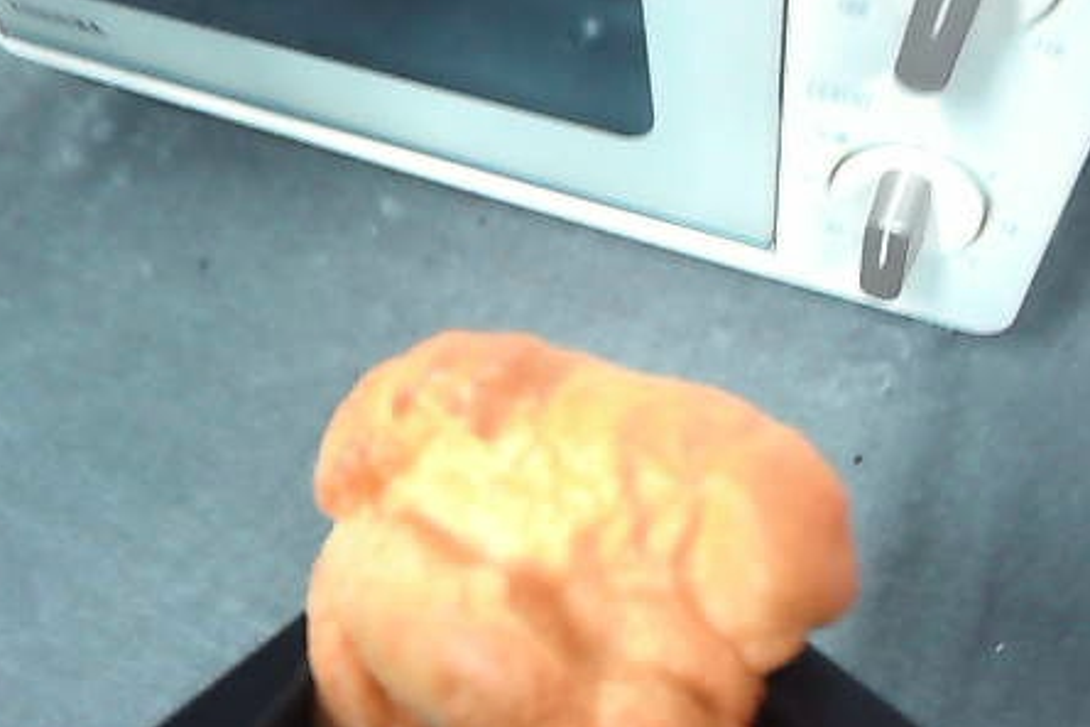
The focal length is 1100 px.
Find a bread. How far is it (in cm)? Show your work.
Pixel: (576, 556)
Endpoints: (310, 636), (795, 652)
Span in pixels = √((795 − 310)² + (652 − 636)²) = 485 px
Actual span ≈ 4.2 cm
Depth = focal length × actual span / span in pixels = 1100 × 4.2 / 485 = 9.5 cm
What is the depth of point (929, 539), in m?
0.303
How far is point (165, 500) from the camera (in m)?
0.349
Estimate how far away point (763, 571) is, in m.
0.090
